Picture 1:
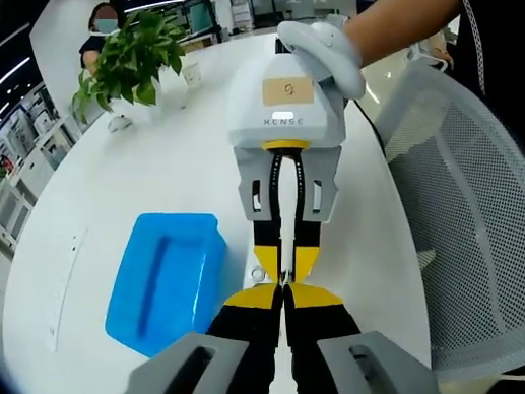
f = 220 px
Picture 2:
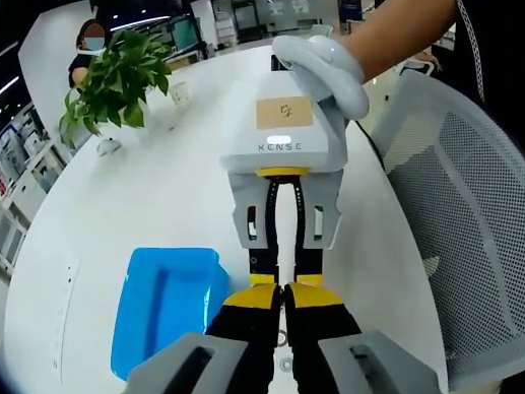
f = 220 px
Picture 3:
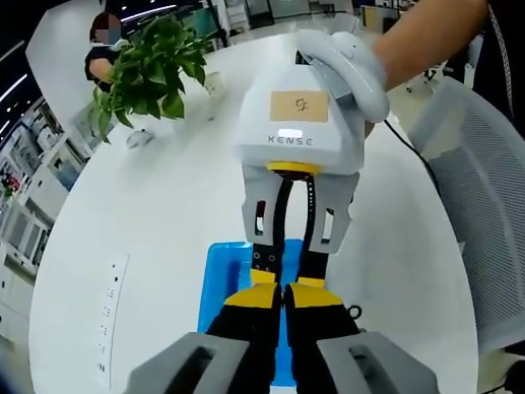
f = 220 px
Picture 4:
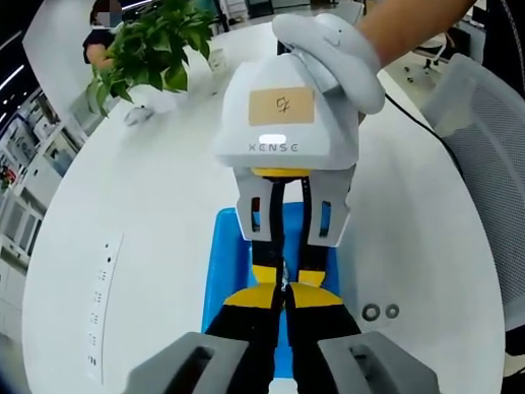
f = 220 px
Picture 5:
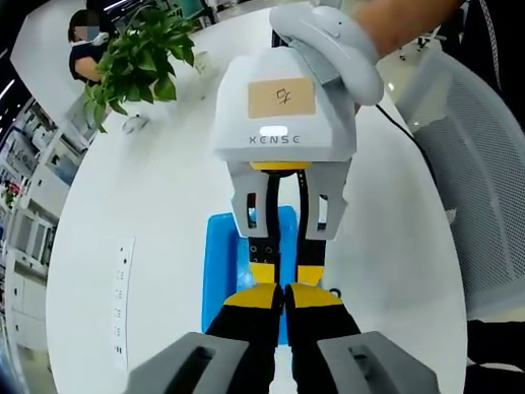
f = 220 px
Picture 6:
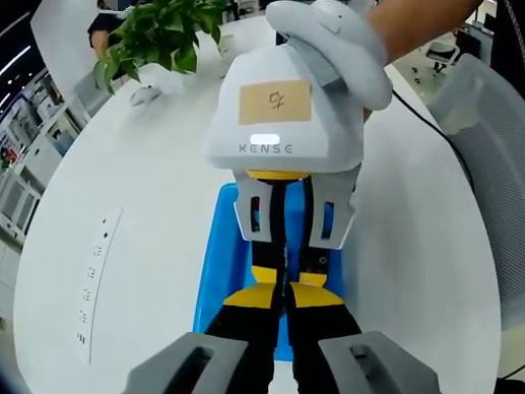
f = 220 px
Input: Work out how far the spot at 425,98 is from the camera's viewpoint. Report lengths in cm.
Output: ~134.6 centimeters
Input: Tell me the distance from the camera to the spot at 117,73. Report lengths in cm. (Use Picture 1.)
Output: ~39.7 centimeters
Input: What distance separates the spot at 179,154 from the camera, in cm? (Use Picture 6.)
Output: ~36.9 centimeters
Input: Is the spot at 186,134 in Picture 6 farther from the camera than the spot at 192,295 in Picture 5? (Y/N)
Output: Y
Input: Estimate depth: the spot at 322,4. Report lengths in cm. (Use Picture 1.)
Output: ~362.5 centimeters
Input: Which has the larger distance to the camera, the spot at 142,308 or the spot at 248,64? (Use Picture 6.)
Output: The spot at 142,308
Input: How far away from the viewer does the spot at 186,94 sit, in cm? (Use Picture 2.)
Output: ~65.9 centimeters
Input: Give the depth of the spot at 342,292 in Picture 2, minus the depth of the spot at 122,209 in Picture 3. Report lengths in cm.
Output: -25.2 centimeters
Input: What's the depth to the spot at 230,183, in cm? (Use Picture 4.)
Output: ~32.8 centimeters
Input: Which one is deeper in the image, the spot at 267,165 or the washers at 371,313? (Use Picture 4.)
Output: The washers at 371,313
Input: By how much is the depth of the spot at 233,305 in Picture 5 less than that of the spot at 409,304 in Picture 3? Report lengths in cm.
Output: 11.2 centimeters
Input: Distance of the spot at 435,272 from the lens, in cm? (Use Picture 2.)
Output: ~20.3 centimeters
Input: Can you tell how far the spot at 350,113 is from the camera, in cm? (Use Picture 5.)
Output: ~9.4 centimeters
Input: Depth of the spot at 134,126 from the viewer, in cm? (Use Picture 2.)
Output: ~47.1 centimeters
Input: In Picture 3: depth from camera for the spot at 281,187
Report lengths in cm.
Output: ~15.9 centimeters
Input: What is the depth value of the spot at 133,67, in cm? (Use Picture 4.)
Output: ~37.0 centimeters
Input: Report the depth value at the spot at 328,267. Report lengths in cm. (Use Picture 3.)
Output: ~26.2 centimeters
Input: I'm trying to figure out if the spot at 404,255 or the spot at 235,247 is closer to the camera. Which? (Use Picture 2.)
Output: The spot at 404,255
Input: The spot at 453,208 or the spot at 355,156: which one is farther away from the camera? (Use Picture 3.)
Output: The spot at 453,208
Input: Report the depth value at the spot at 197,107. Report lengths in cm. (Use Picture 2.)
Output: ~64.3 centimeters
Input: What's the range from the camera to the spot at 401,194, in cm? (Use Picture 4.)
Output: ~24.3 centimeters
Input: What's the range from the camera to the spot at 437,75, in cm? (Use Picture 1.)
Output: ~19.8 centimeters
